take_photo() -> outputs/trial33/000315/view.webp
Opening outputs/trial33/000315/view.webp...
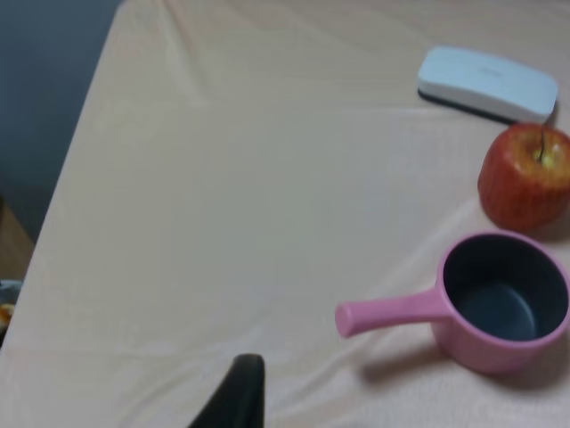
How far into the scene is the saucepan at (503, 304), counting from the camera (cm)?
39.6 cm.
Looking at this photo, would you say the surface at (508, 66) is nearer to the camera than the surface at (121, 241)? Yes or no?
No.
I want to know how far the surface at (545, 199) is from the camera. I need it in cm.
39.9 cm.
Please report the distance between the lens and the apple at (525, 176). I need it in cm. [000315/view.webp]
39.6 cm.
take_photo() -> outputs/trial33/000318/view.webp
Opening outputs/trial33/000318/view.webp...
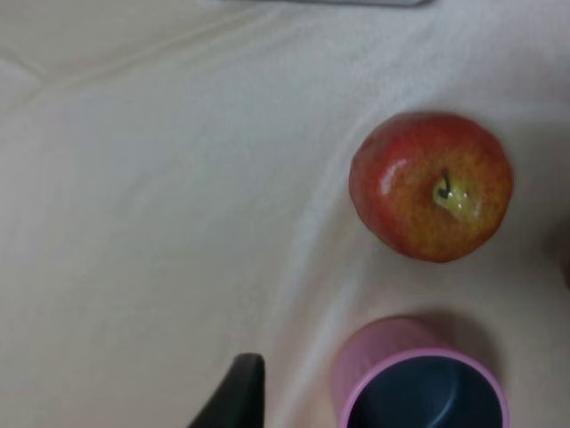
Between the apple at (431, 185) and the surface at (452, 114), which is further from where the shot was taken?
The surface at (452, 114).
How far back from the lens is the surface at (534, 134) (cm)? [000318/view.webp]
31.4 cm.
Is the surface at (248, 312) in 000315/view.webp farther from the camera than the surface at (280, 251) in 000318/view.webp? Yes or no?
Yes.
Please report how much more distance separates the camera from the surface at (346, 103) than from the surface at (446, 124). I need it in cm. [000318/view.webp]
5.6 cm.
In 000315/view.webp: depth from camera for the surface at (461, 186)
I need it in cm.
47.0 cm.
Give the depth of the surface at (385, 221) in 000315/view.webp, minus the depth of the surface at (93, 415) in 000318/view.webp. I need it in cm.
13.3 cm.
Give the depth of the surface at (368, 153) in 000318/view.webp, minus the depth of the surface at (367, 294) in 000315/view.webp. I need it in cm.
-14.4 cm.
